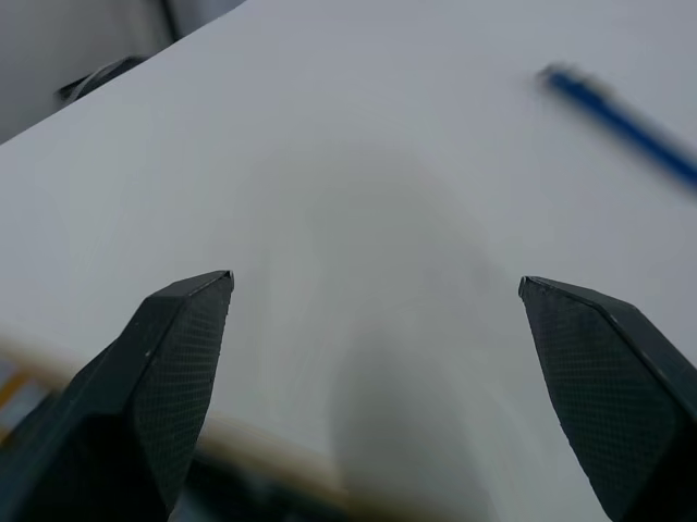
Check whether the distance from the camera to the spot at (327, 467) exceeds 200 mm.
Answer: no
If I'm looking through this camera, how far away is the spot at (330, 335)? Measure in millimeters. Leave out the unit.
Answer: 130
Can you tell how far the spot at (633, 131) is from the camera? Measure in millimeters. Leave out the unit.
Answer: 207
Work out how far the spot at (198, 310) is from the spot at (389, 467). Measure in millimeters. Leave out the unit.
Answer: 64
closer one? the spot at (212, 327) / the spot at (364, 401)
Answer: spot at (212, 327)
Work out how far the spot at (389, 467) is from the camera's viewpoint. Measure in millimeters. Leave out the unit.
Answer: 107
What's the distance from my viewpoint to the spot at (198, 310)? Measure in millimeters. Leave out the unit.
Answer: 80
